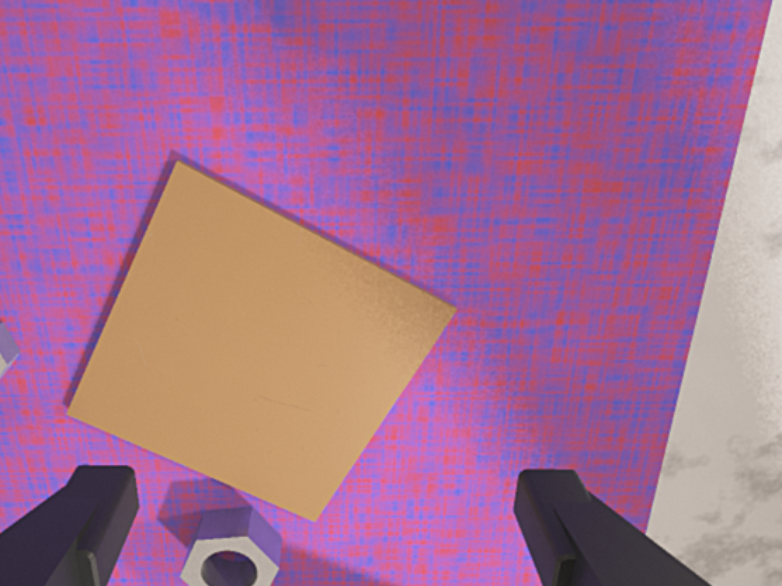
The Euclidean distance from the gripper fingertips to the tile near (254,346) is 71 millimeters.
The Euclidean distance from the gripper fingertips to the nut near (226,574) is 109 millimeters.
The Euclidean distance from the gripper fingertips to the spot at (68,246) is 99 millimeters.
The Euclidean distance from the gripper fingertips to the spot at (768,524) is 168 millimeters.
